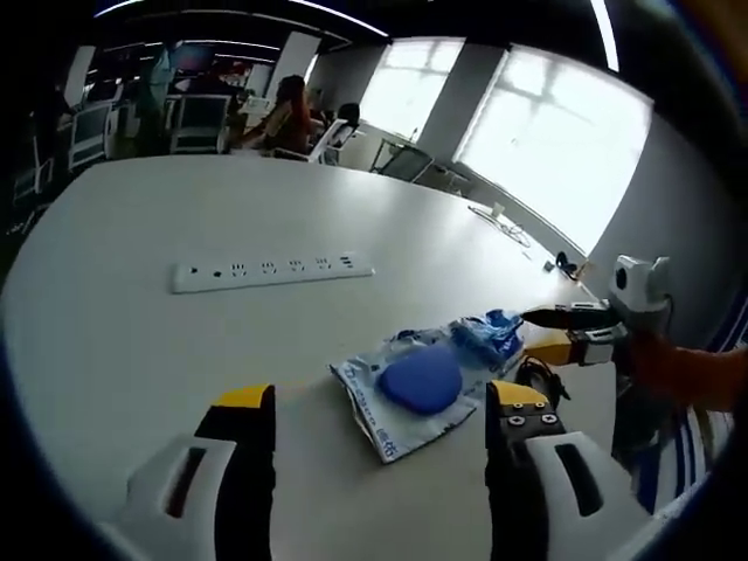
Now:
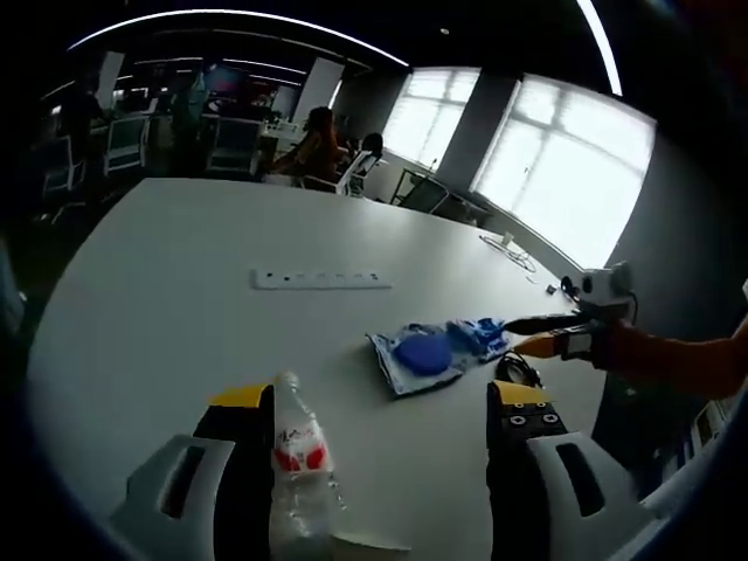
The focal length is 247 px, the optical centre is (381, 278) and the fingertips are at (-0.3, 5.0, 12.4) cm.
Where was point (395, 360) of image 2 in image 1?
[380, 398]
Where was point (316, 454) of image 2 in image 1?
out of view
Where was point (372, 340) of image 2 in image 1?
[340, 375]
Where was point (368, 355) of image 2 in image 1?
[339, 396]
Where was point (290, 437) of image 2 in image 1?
out of view
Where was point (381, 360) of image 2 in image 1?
[357, 408]
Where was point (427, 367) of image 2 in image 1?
[428, 404]
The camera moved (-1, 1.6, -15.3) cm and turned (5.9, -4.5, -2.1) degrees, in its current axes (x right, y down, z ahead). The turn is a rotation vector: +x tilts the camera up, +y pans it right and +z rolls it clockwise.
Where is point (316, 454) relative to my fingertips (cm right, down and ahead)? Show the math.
Same point in image 1: out of view, so can't triangulate
Depth ≈ 16.7 cm
Right of the camera ≈ -5.6 cm
Down from the camera ≈ 15.1 cm
Offset = (right, down, depth) - fingertips = (-5.6, 15.1, 16.7) - (-0.3, 5.0, 12.4) = (-5.3, 10.1, 4.3) cm
Between the fingers? no
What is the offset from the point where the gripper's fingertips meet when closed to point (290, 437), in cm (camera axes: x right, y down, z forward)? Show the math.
Same point in image 1: out of view, so can't triangulate
Depth ≈ 17.1 cm
Right of the camera ≈ -7.9 cm
Down from the camera ≈ 13.9 cm
Offset = (right, down, depth) - fingertips = (-7.9, 13.9, 17.1) - (-0.3, 5.0, 12.4) = (-7.6, 8.9, 4.7) cm
Between the fingers? no
